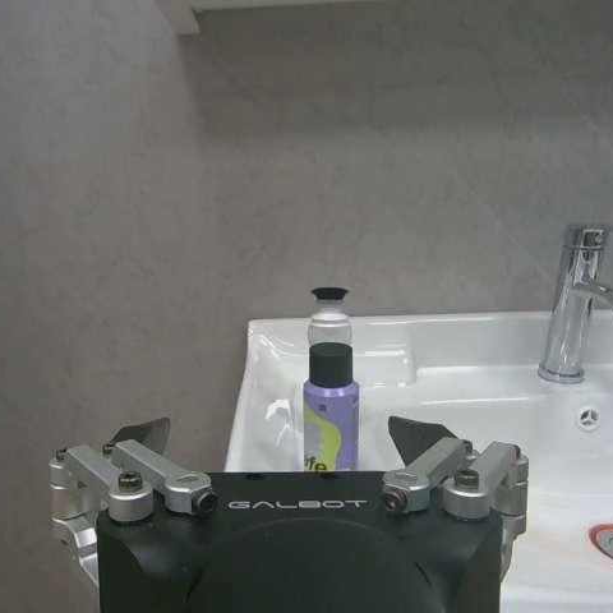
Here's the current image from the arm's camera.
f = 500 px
[request] need width of the black cap @ (331,358)
In metres, please.
[reply] About 0.033m across.
[request] Which has more distance from the camera: the purple bottle or the chrome tap?
[reply] The chrome tap, it's more distant.
